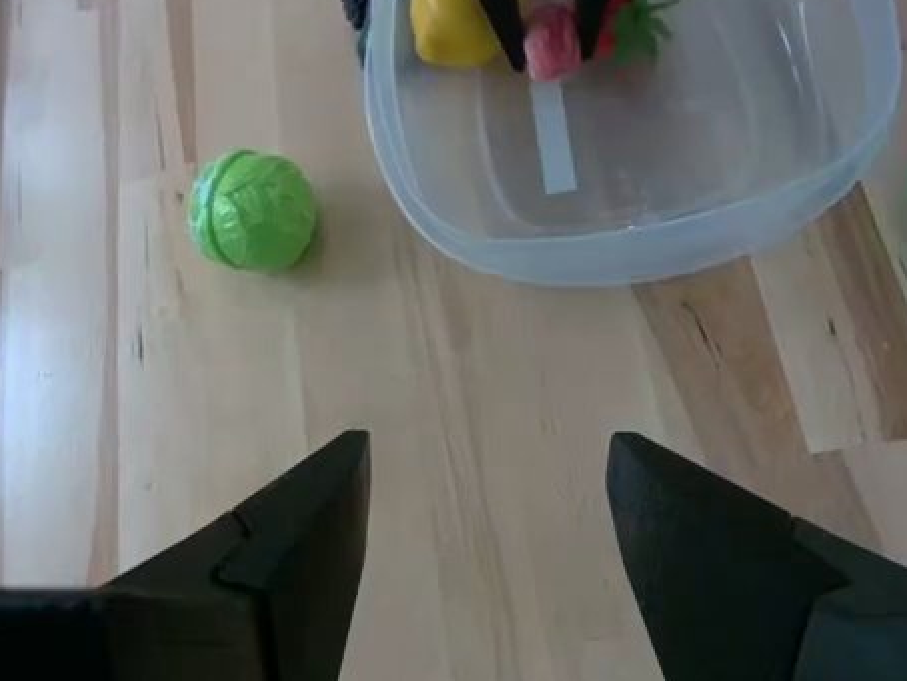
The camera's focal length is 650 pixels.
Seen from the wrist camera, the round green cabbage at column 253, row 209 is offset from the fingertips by 8 centimeters to the left.
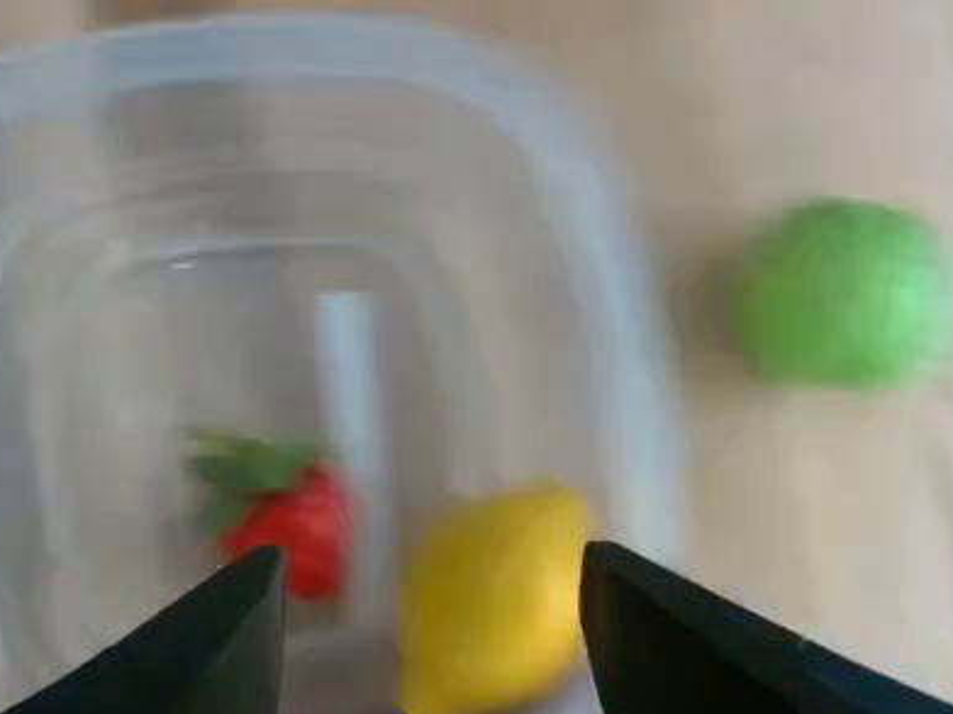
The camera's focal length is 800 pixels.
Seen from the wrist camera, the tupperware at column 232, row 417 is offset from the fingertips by 5 centimeters to the left.
